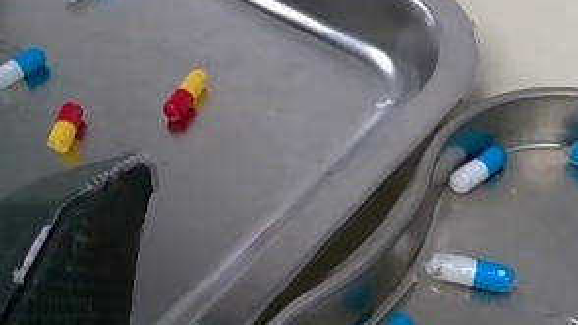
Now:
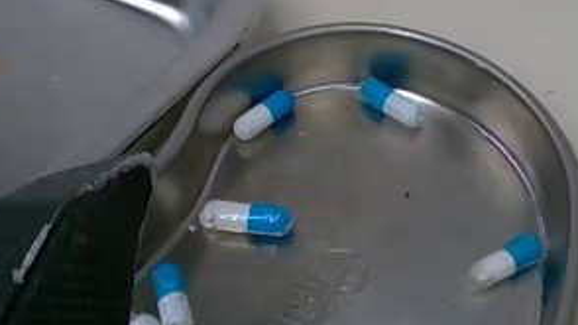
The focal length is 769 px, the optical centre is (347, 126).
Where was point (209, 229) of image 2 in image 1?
[435, 280]
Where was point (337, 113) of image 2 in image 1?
[547, 173]
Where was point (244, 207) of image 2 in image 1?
[471, 262]
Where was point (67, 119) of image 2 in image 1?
[286, 156]
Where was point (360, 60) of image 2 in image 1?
[572, 123]
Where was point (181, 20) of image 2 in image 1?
[389, 64]
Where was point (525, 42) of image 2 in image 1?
out of view
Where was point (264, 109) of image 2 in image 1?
[479, 164]
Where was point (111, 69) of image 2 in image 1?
[323, 109]
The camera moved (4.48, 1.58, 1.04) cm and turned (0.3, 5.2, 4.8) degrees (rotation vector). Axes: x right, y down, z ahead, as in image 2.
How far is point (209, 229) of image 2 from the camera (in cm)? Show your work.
Same point in image 1: (435, 280)
Lens distortion: small
With the camera's turn undone = (435, 280) rotated by (-0.3, -5.2, -4.8) degrees = (378, 278)
Parallax in x = 378 − 209 = 169 px
Pixels from centre = 378 − 347 = 31 px
Depth = (focal length × move right − pixels from centre × move ahead) / parallax = (769 × 4.48 − 31 × 1.04) / 169 = (3445.12 − 32.24) / 169 = 3412.88 / 169 = 20.2 cm
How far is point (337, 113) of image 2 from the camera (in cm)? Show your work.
Same point in image 1: (547, 173)
Lens distortion: small
With the camera's turn undone = (547, 173) rotated by (-0.3, -5.2, -4.8) degrees = (477, 162)
Parallax in x = 477 − 337 = 140 px
Pixels from centre = 477 − 347 = 130 px
Depth = (focal length × move right − pixels from centre × move ahead) / parallax = (769 × 4.48 − 130 × 1.04) / 140 = (3445.12 − 135.2) / 140 = 3309.92 / 140 = 23.6 cm
